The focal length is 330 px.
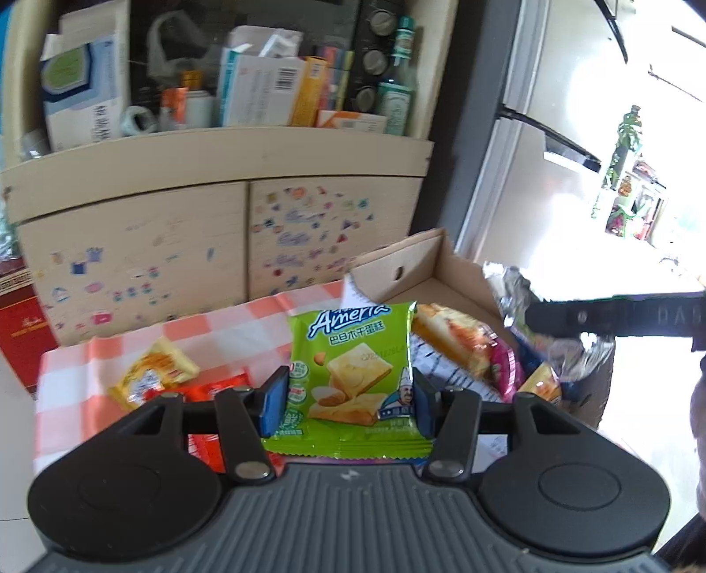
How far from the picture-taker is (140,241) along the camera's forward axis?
0.290 metres

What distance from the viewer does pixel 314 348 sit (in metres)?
0.145

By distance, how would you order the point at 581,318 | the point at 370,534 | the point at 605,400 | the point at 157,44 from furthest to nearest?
the point at 157,44 > the point at 605,400 > the point at 581,318 > the point at 370,534

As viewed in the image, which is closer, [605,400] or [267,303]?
[605,400]

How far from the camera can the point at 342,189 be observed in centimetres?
40.1

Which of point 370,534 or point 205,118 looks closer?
point 370,534

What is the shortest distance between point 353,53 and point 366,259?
296mm

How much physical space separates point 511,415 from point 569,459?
2.8cm

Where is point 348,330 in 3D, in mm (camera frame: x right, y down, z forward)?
(0, 16, 147)

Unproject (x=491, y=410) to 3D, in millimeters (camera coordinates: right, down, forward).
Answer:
(43, 35, 89)

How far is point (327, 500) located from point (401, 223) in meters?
0.479

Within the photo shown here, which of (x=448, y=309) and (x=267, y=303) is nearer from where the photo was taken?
(x=448, y=309)

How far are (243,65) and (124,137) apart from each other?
0.435ft

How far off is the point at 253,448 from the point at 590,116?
775 mm

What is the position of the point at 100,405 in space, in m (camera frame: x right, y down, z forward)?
(-0.231, 0.102, 0.228)

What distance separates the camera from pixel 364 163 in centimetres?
39.6

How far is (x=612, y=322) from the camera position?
111mm

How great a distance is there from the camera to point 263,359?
1.065 feet

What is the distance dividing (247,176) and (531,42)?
431mm

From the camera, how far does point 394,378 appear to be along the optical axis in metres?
0.133

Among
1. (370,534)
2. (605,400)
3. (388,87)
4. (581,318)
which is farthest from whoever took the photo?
(388,87)

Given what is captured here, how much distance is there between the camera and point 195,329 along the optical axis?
0.347m

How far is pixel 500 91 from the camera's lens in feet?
1.276
